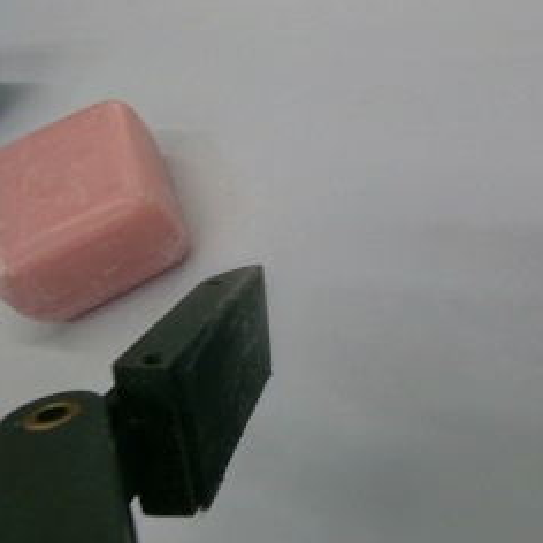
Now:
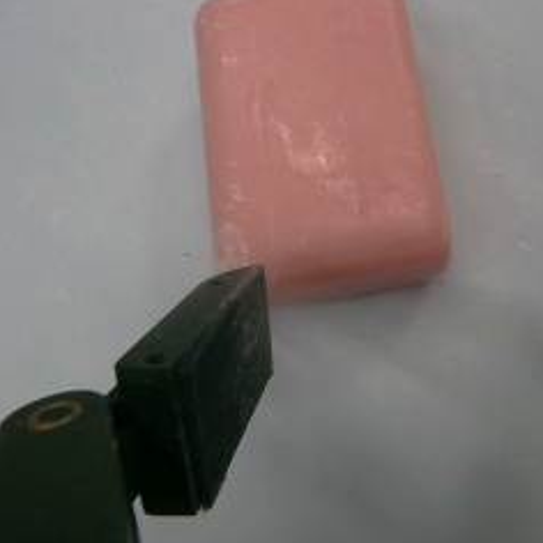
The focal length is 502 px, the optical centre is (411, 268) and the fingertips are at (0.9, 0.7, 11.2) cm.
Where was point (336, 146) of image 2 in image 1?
[72, 179]
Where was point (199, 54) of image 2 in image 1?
out of view
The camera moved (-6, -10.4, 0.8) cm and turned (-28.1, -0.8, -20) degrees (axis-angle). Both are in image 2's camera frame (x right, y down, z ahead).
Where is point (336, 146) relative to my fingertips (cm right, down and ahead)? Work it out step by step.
Same point in image 1: (72, 179)
Lens distortion: small
Corrected for the turn = (72, 179) rotated by (28.1, 0.8, 20) degrees = (90, -284)
Parallax in y = -284 − 146 = -430 px
Pixels from centre = -284 − 268 = -552 px
Depth = (focal length × move down − pixels from centre × move ahead) ÷ parallax = (502 × (-10.4) − (-552) × 0.8) ÷ (-430) = (-5220.8 − (-441.6)) ÷ (-430) = -4779.2 ÷ (-430) = 11.1 cm
Right of the camera = (x − centre x) × depth ÷ focal length = (336 − 411) × 11.1 ÷ 502 = -1.7 cm
Down from the camera = (y − centre y) × depth ÷ focal length = (146 − 268) × 11.1 ÷ 502 = -2.7 cm
Offset = (right, down, depth) − fingertips = (-1.7, -2.7, 11.1) − (0.9, 0.7, 11.2) = (-2.6, -3.4, -0.1) cm
Between the fingers? no
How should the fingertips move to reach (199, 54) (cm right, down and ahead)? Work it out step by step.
Same point in image 1: out of view, so can't triangulate
Depth ≈ 11.9 cm
Right of the camera = (x − centre x) × depth ÷ focal length = (199 − 411) × 11.9 ÷ 502 = -5.0 cm
Down from the camera = (y − centre y) × depth ÷ focal length = (54 − 268) × 11.9 ÷ 502 = -5.1 cm
Offset = (right, down, depth) − fingertips = (-5.0, -5.1, 11.9) − (0.9, 0.7, 11.2) = (-5.9, -5.8, 0.7) cm
Between the fingers? no
